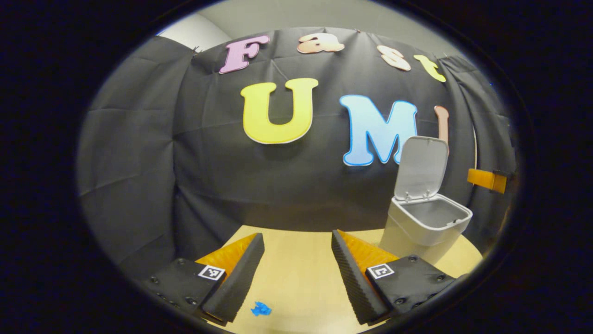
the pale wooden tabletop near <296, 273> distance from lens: 0.402 m.
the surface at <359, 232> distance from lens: 0.635 m.
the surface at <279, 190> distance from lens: 0.650 m.
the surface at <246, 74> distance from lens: 0.588 m.
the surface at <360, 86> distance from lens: 0.519 m.
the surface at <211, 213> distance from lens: 0.736 m.
